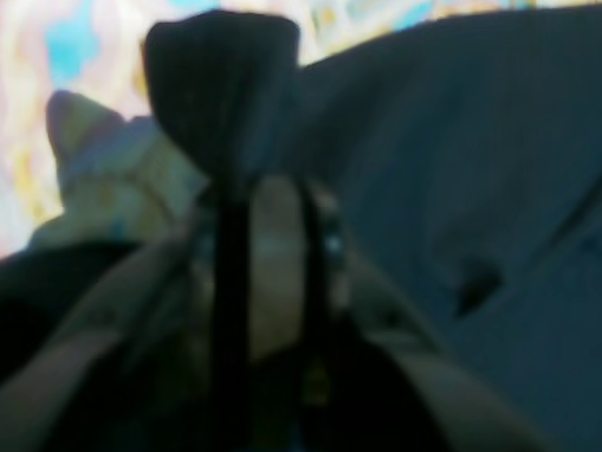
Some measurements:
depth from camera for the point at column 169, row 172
around 6.3 inches
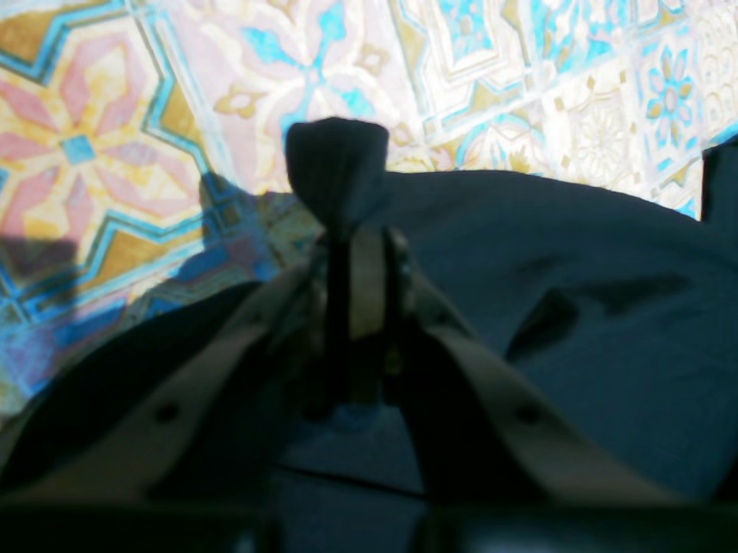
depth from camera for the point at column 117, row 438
around 2.4 inches
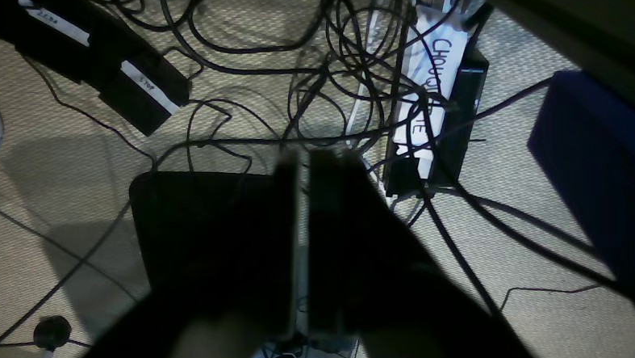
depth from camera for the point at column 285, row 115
around 29.8 inches
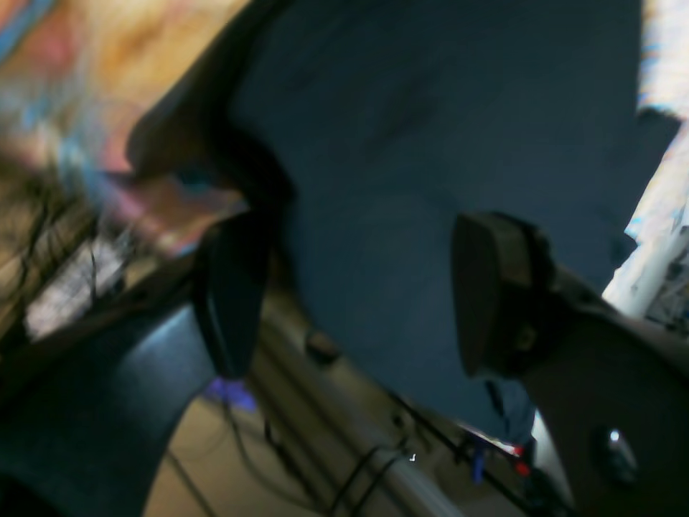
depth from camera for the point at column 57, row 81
around 4.8 inches
